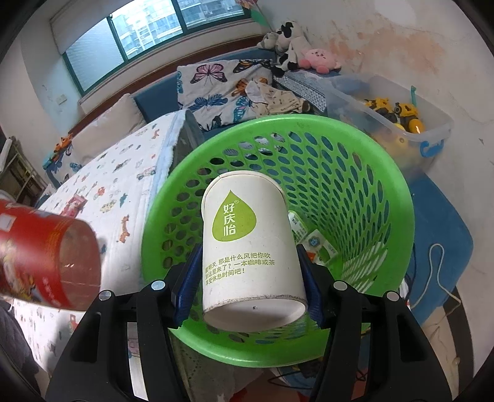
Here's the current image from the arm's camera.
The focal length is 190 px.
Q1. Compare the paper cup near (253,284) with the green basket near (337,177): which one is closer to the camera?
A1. The paper cup.

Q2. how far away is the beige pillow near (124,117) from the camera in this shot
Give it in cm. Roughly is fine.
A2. 94 cm.

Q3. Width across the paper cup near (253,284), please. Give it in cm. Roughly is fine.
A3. 5 cm.

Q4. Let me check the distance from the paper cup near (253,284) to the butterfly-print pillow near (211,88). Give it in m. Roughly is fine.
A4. 1.14 m.

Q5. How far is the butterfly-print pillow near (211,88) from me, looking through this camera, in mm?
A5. 961 mm.

